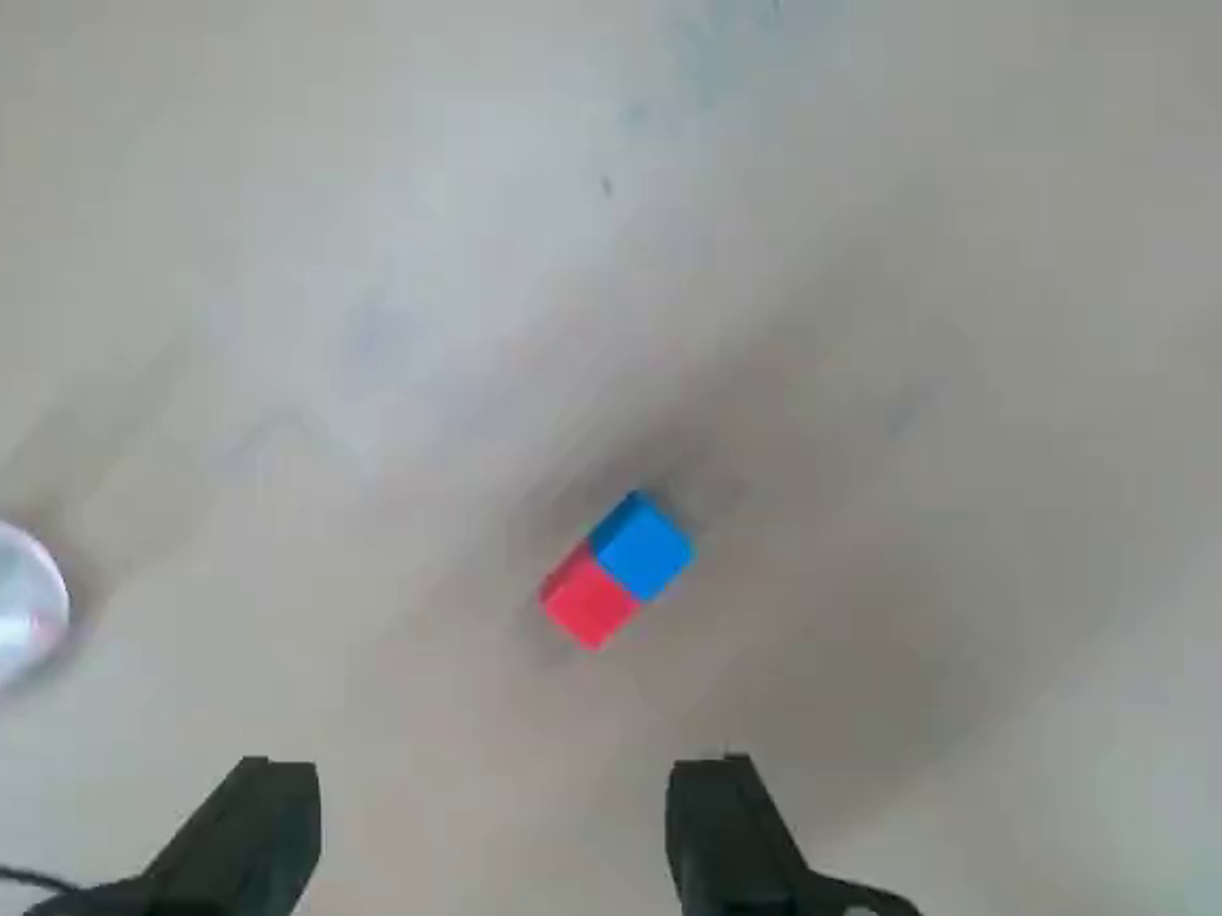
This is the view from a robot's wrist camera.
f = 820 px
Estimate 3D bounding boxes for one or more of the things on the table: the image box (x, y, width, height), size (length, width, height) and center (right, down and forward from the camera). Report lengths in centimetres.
blue cube: [589, 490, 105, 112]; [3.9, 3.8, 3.1]; [1.4, 4.1, 40.0] cm
red cube: [538, 542, 101, 106]; [3.9, 3.4, 3.1]; [-1.1, 6.7, 40.3] cm

